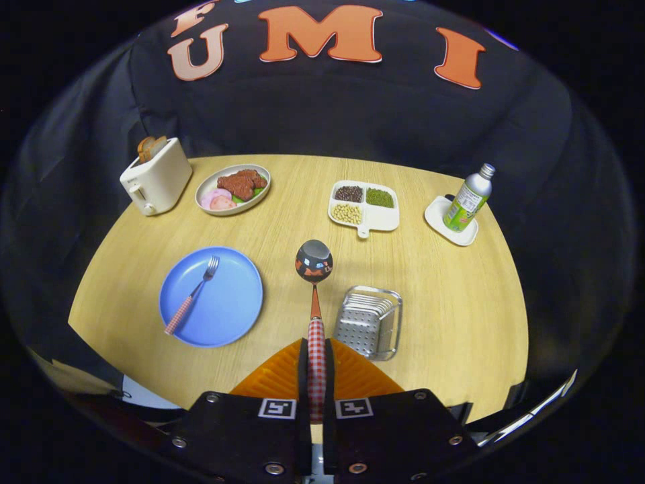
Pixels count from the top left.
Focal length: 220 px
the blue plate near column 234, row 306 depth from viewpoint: 325 mm
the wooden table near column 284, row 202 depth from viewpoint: 497 mm
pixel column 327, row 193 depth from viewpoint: 517 mm
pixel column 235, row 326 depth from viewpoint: 300 mm
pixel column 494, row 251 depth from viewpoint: 410 mm
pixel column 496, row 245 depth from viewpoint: 423 mm
